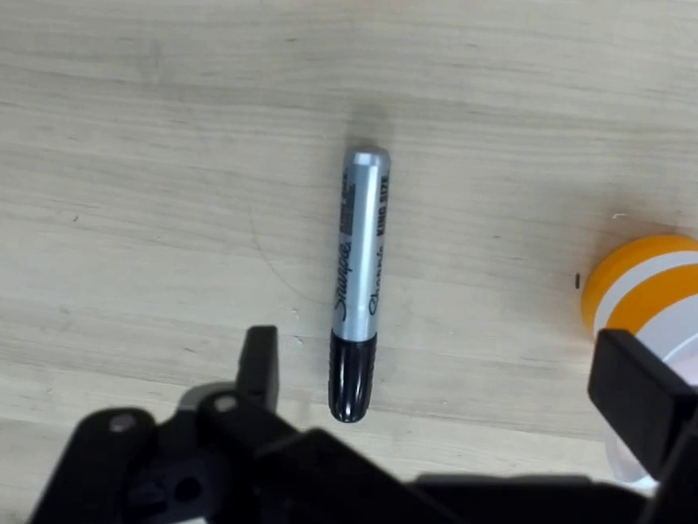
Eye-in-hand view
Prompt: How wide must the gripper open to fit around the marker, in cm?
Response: Probably around 2.0 centimeters.

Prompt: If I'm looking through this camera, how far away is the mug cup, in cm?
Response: 22.6 centimeters.

